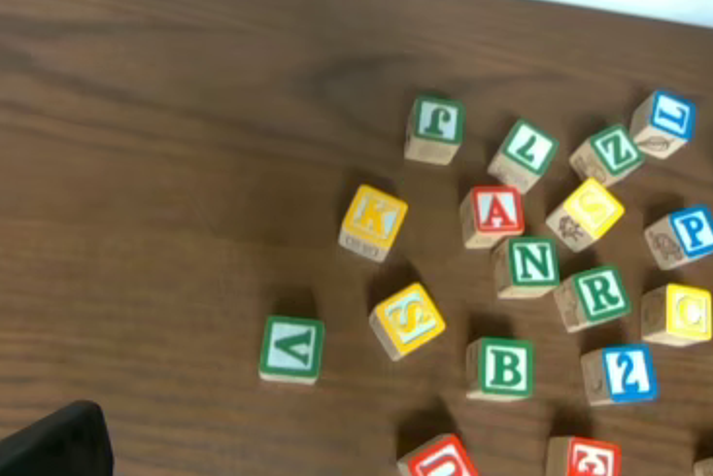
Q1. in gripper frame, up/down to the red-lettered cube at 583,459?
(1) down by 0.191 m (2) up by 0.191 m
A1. 1

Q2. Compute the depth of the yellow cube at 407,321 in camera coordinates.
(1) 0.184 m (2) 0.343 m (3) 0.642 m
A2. 2

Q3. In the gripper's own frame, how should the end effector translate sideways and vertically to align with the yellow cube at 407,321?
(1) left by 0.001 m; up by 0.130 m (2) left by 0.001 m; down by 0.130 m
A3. 2

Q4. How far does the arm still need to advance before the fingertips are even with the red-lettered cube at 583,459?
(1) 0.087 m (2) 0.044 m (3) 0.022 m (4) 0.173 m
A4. 4

